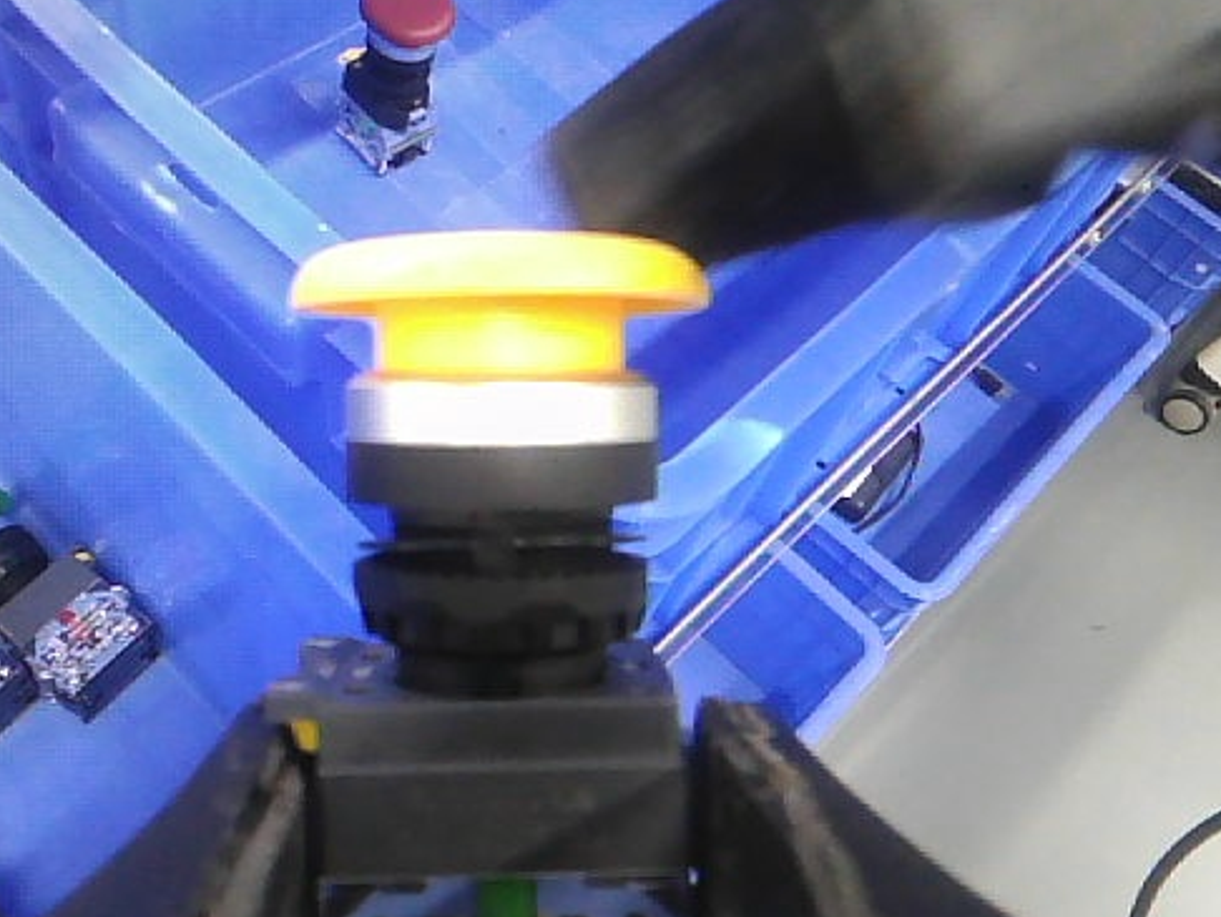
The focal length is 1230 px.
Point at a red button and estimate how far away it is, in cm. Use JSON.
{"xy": [405, 8], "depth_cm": 49.3}
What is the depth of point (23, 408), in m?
0.37
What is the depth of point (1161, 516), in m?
1.39
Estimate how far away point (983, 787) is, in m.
1.19
